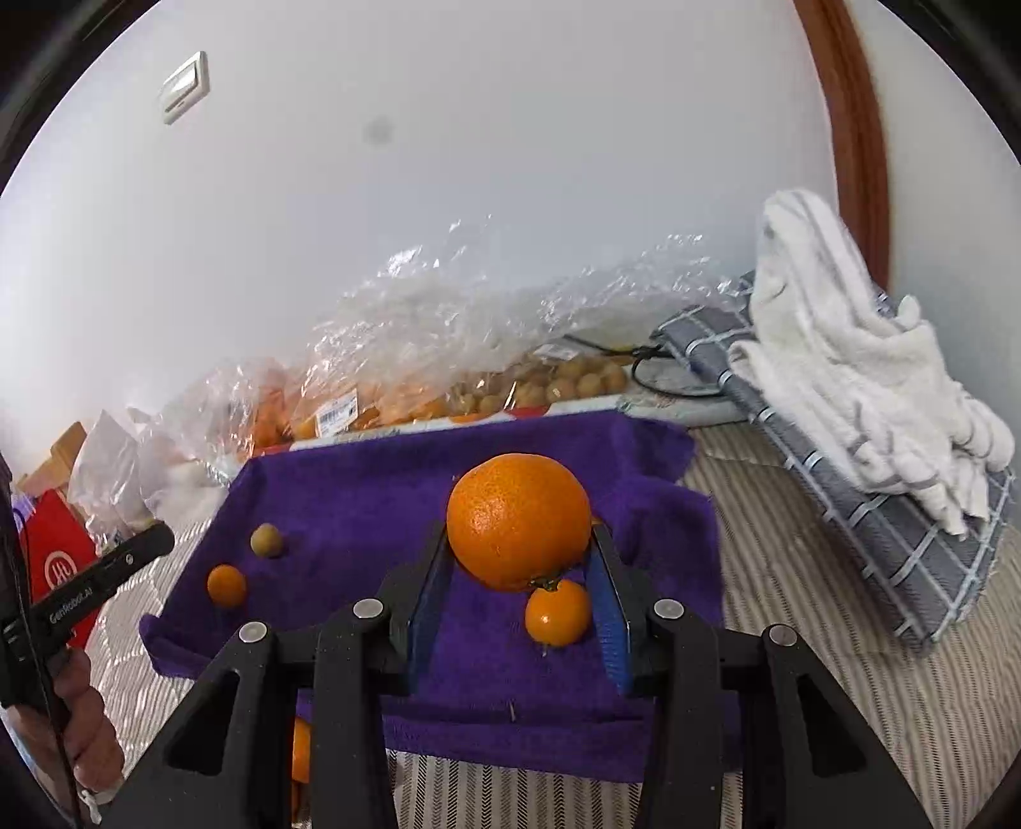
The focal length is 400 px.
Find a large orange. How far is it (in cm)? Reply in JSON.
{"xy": [519, 516], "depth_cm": 9.5}
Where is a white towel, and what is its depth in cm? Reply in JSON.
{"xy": [817, 303], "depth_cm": 18.6}
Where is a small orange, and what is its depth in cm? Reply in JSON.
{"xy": [224, 585], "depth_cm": 20.4}
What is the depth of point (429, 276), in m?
0.33
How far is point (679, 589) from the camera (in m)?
0.15
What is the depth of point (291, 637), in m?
0.07
